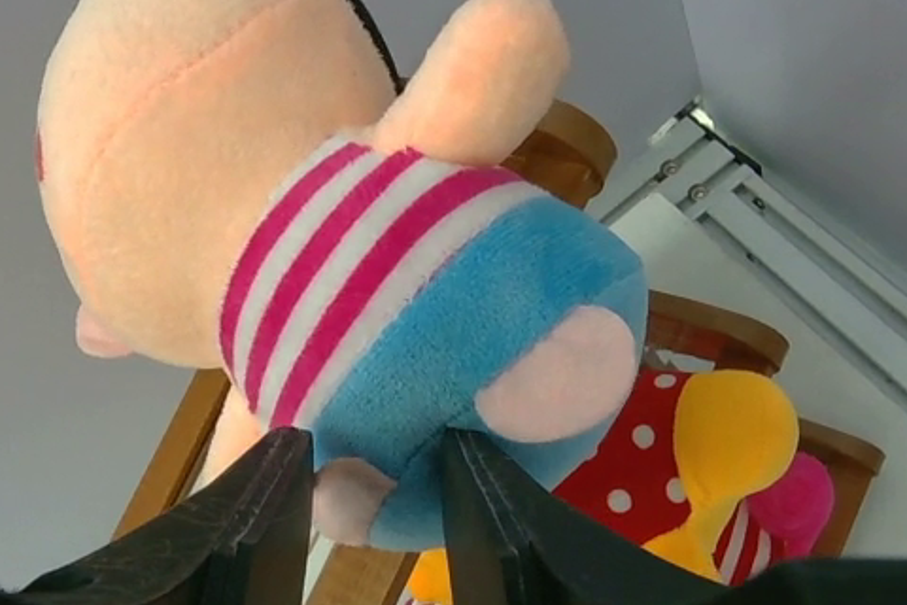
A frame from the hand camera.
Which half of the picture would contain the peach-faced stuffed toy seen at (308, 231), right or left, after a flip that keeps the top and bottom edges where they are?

right

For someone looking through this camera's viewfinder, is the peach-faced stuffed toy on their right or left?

left

